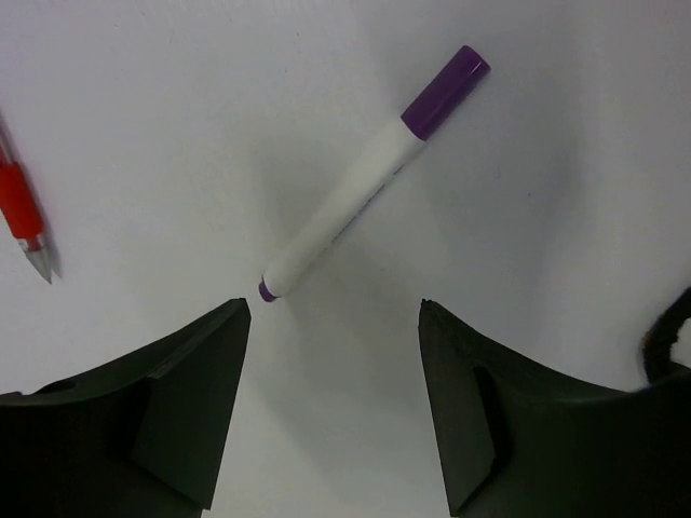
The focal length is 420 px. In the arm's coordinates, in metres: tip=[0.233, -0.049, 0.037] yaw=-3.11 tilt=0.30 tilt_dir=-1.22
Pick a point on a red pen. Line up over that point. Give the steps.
Red pen: at (17, 204)
Spot straight below the gripper: (341, 257)
Offset right in the image: about -0.125 m
Offset up in the image: about 0.026 m
Image right, in the arm's axes = (cos(yaw), sin(yaw)) = (cos(-3.11), sin(-3.11)) = (-1.000, -0.032)
Image up, in the arm's axes = (-sin(yaw), cos(yaw)) = (0.032, -1.000)
Move = offset right * image right + offset up * image up = -0.125 * (-1.000, -0.032) + 0.026 * (0.032, -1.000) = (0.126, -0.022) m
Target = tip + move = (0.233, -0.049) + (0.126, -0.022) = (0.359, -0.071) m
Distance to move = sqrt(0.126^2 + (-0.022)^2) = 0.128 m
Lined up before the move (within 0.02 m)? 0.128 >= 0.02, so no
